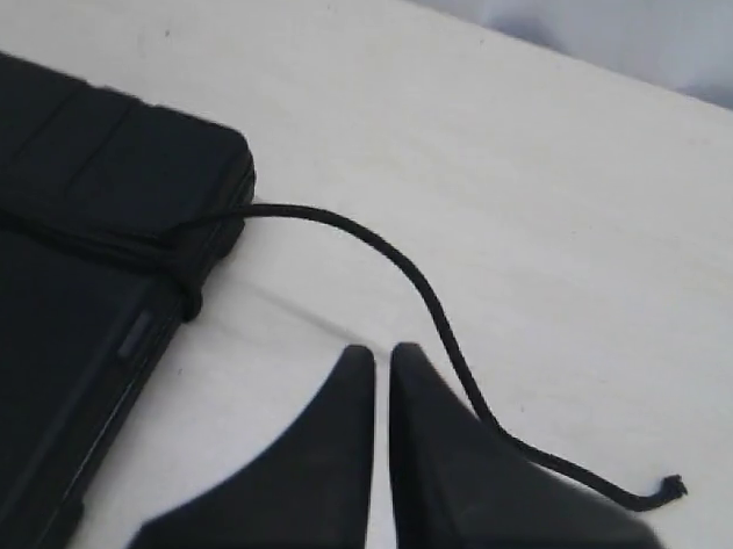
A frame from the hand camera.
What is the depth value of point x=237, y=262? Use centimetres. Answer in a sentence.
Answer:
From where the picture was taken, point x=237, y=262 is about 36.6 centimetres away.
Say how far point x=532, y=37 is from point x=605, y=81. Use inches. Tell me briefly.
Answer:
distance from point x=532, y=37 to point x=605, y=81 is roughly 2.9 inches
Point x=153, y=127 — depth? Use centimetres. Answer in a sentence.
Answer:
From where the picture was taken, point x=153, y=127 is about 33.2 centimetres away.
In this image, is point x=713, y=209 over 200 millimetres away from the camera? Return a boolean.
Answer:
True
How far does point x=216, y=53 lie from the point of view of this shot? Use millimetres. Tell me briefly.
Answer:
The z-distance from the camera to point x=216, y=53 is 459 millimetres.
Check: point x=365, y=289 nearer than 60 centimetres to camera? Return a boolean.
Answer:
True
